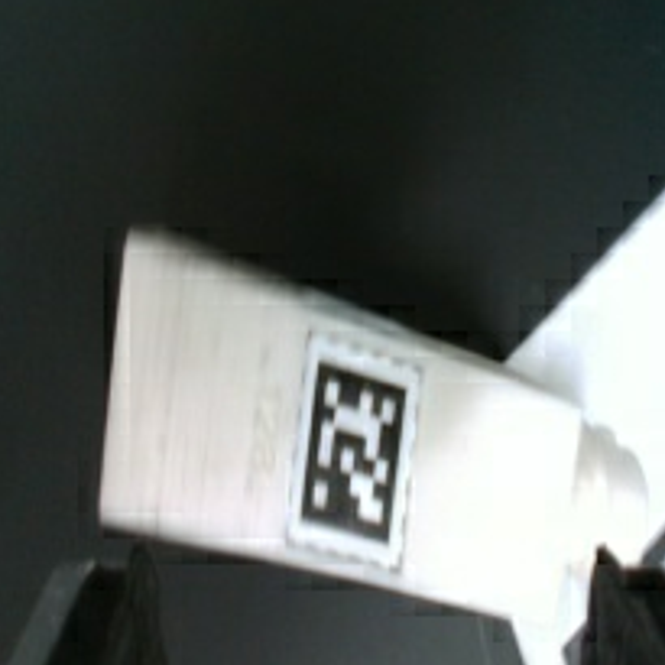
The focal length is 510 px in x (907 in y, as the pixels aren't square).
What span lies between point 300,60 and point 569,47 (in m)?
0.074

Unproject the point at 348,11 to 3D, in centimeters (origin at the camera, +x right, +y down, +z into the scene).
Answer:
(0.4, -4.6, 13.1)

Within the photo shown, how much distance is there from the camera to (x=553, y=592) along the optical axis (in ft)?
0.379

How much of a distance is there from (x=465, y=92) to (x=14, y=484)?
0.420ft

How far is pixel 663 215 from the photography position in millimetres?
146

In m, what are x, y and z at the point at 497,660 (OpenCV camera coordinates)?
(0.048, 0.054, 0.149)

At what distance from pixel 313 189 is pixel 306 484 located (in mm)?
47

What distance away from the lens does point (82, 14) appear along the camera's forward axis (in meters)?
0.123

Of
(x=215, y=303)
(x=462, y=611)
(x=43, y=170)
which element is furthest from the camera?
(x=462, y=611)

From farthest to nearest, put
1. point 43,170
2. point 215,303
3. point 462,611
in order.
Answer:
point 462,611
point 43,170
point 215,303

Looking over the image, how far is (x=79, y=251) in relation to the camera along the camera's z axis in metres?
0.127

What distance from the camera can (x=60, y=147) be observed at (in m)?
0.125

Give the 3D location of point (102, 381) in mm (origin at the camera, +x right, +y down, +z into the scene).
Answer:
(-58, 7, 130)

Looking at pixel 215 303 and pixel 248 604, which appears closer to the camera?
pixel 215 303

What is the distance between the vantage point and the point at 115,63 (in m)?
0.125

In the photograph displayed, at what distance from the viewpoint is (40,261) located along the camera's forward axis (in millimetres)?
126

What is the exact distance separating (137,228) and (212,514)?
0.049 m

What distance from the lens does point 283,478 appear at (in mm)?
106

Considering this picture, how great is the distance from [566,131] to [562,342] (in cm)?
3.3

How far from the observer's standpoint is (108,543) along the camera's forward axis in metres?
0.133

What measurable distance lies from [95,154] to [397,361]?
7.9cm

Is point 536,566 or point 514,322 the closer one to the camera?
point 536,566
